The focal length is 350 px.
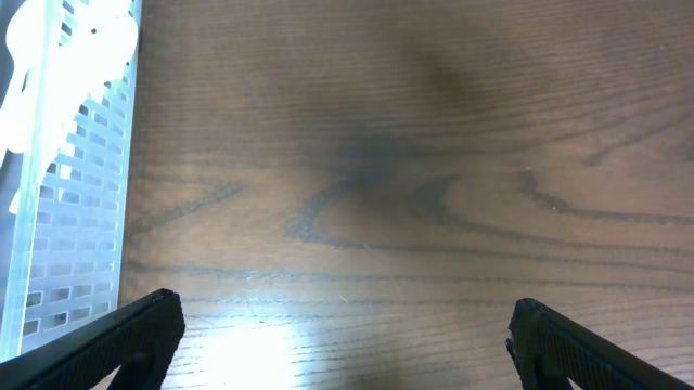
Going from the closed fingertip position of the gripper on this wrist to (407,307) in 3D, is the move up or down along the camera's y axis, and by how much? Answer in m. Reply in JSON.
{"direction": "down", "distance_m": 0.045}

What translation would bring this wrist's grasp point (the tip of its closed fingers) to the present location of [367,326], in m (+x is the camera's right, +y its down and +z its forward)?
(0.016, 0.058, 0.151)

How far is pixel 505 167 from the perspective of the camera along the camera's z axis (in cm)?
26.3

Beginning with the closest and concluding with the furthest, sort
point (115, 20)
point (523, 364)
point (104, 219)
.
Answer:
point (523, 364) → point (104, 219) → point (115, 20)

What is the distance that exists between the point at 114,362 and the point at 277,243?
7.29 inches

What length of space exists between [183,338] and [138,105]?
0.586ft

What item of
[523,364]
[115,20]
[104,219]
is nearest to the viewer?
[523,364]

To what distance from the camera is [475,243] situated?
255 millimetres

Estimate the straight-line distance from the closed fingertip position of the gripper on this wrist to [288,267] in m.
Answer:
0.163

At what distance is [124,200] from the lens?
0.849 feet

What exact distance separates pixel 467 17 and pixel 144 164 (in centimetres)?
27.9

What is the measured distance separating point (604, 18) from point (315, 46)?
236 millimetres

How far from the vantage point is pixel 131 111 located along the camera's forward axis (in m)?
0.269

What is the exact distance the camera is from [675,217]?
25.7 cm

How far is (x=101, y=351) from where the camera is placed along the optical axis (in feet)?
0.217

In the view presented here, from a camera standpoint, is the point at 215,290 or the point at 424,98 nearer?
the point at 215,290

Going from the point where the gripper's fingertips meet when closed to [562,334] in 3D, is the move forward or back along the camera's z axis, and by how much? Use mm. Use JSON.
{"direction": "back", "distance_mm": 21}

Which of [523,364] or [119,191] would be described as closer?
[523,364]

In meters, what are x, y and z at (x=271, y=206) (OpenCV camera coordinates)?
(-0.053, 0.010, 0.259)

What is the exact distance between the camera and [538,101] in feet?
0.891

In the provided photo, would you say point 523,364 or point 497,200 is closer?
point 523,364

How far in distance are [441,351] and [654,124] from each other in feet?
0.781

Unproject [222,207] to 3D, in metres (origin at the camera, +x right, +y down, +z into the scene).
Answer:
(-0.089, 0.010, 0.259)

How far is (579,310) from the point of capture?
0.247 meters

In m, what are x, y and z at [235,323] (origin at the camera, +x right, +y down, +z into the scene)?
(-0.076, 0.091, 0.246)

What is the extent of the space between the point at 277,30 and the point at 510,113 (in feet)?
0.639

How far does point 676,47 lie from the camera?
0.279 meters
